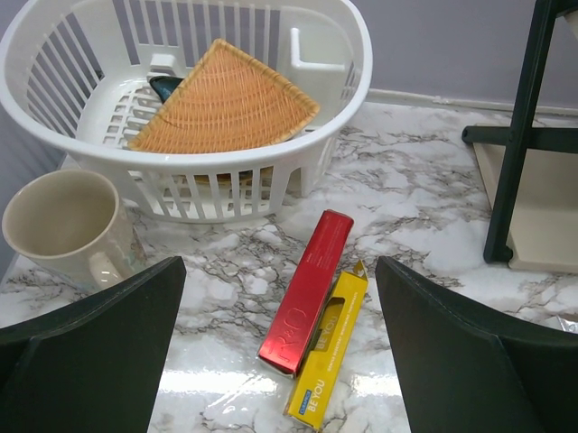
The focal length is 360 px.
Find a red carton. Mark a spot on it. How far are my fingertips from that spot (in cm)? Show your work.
Where the fingertips would meet: at (276, 265), depth ≈ 14.9 cm
Red carton: at (285, 345), depth ≈ 34.8 cm
Forward = object depth - fingertip depth = 34.8 - 14.9 = 19.9 cm
Right of the fingertips ≈ 0.1 cm
Down from the fingertips ≈ 10.4 cm
Straight-line distance = sqrt(forward^2 + right^2 + down^2) = sqrt(19.9^2 + 0.1^2 + 10.4^2) = 22.5 cm
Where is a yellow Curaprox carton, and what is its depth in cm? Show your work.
Location: (308, 403)
Edge pixels: (317, 338), (346, 348)
Size in the image = sqrt((346 - 317)^2 + (348 - 338)^2) = 31 px
Actual size ≈ 3.1 cm
Distance = focal length * actual size / size in the image = 360 * 3.1 / 31 = 36.0 cm
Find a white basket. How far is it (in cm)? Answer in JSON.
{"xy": [79, 59], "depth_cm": 49.0}
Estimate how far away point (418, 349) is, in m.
0.10
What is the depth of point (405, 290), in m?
0.11
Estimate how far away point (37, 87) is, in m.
0.41
